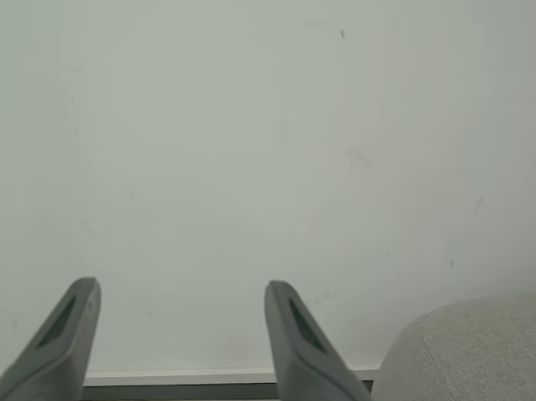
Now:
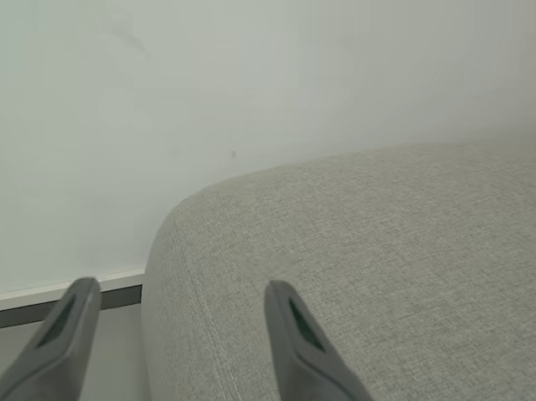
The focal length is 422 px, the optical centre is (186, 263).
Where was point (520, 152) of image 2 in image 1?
out of view
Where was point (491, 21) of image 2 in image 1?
out of view
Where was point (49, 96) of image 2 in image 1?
[285, 210]
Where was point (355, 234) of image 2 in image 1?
out of view
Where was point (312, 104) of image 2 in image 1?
out of view
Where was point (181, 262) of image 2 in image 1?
[440, 382]
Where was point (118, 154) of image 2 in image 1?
[337, 258]
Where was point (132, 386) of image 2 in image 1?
out of view
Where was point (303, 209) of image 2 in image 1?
out of view
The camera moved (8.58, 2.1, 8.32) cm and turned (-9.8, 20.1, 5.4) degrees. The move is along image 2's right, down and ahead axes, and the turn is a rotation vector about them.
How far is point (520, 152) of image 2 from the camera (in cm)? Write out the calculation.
Same point in image 1: out of view, so can't triangulate
Depth ≈ 32.1 cm
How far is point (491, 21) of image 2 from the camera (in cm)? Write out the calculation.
Same point in image 1: out of view, so can't triangulate
Depth ≈ 56.8 cm
